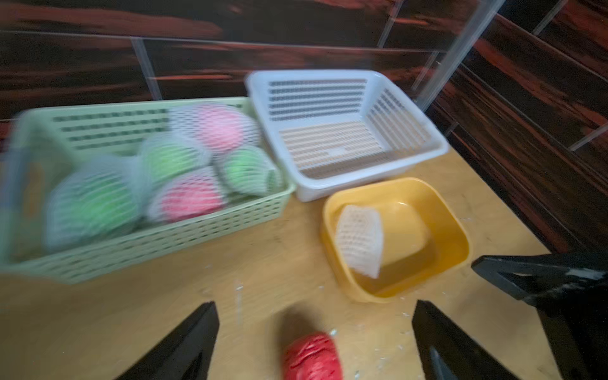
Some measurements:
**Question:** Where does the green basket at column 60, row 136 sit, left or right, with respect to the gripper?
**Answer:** Going by the photo, left.

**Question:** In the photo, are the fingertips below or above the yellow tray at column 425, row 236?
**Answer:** The fingertips appear below the yellow tray at column 425, row 236 in the photo.

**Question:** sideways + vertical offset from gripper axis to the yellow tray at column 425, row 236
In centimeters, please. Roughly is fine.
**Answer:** In gripper coordinates, pointing the fingers straight at the yellow tray at column 425, row 236 calls for a shift of 22cm to the right and 17cm down.

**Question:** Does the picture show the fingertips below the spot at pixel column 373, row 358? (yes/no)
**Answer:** No.

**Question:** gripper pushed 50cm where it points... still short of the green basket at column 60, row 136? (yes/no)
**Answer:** no

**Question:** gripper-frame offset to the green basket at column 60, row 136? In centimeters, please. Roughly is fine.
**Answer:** Shift 33cm to the left, 2cm up and 22cm forward.

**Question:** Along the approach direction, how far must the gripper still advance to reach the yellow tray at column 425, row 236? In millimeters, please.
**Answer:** 267mm in the pointing direction.

